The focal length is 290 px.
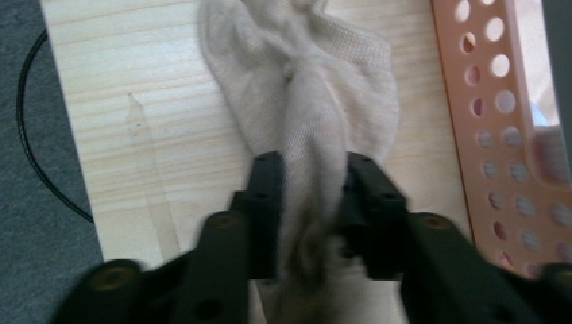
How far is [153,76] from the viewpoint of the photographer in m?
0.144

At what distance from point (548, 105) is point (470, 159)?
0.047 metres

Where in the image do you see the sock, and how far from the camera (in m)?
[304, 88], 0.105 m

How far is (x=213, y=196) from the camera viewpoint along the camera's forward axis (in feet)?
0.487

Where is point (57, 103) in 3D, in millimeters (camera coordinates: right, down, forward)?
(-579, -149, 735)

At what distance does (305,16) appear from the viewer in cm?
12.8

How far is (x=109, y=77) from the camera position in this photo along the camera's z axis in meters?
0.142

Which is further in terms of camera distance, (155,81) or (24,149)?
(24,149)

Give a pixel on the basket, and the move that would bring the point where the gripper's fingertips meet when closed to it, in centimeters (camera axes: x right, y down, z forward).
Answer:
[501,135], offset (8.4, -1.9, 1.3)

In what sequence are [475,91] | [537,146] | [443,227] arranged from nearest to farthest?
[443,227] < [537,146] < [475,91]

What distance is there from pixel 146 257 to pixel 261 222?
3.93 inches

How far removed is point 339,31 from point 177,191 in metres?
0.107

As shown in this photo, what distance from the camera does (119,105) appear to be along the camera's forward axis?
14.2cm

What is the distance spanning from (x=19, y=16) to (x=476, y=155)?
1010mm

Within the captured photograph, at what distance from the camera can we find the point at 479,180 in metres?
0.146

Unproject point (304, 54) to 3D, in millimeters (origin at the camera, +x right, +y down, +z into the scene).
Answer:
(7, -44, 120)

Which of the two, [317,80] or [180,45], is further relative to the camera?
[180,45]

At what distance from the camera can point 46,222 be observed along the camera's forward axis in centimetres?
74.5

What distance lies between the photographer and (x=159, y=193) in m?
0.146
